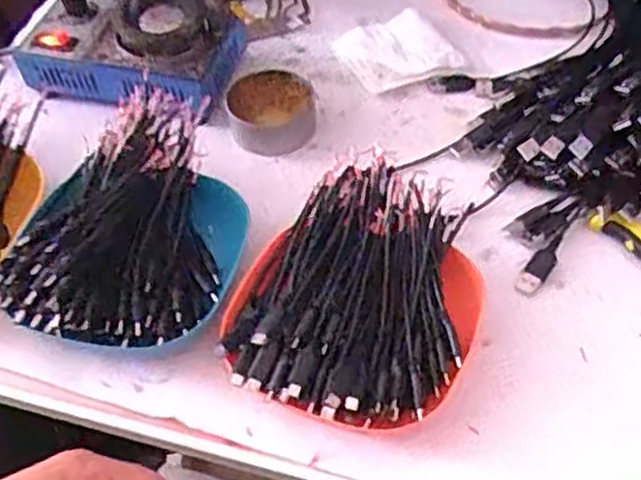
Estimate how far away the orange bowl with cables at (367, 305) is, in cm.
44.3
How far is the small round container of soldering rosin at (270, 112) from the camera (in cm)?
55.9
